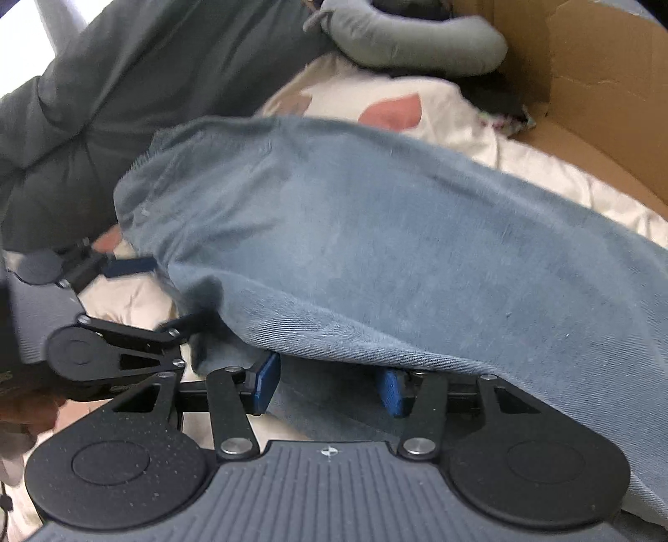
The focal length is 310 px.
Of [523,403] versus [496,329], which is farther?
[496,329]

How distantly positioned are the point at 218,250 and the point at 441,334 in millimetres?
212

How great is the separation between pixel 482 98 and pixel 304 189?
285mm

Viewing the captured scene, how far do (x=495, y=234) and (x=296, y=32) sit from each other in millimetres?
418

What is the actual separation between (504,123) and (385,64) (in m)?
0.182

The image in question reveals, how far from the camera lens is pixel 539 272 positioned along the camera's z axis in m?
0.185

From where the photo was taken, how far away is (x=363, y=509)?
44 millimetres

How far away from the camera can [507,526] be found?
0.121 ft

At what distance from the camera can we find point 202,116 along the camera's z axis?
41.1 centimetres

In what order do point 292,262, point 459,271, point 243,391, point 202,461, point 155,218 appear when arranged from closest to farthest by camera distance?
point 202,461 → point 243,391 → point 459,271 → point 292,262 → point 155,218

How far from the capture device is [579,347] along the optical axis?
146mm

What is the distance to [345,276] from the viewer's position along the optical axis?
9.15 inches

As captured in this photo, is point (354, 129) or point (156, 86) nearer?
point (354, 129)

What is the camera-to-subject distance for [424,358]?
101 millimetres

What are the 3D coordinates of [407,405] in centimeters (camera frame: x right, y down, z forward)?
(2.3, 3.6, 8.9)

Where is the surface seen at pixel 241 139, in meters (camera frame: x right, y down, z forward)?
(-0.128, -0.208, 0.393)

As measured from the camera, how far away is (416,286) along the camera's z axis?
21.0 cm
